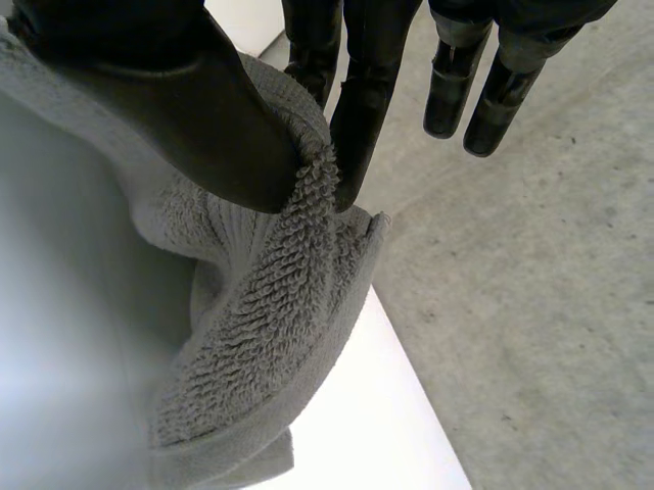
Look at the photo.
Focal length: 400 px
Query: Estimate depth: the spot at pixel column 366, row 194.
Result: 33.2 inches
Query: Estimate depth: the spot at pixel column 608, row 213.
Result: 23.9 inches
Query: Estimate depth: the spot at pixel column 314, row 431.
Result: 17.4 inches
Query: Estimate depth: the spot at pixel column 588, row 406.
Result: 23.3 inches
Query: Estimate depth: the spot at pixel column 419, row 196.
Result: 30.6 inches
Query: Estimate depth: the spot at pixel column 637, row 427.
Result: 22.0 inches
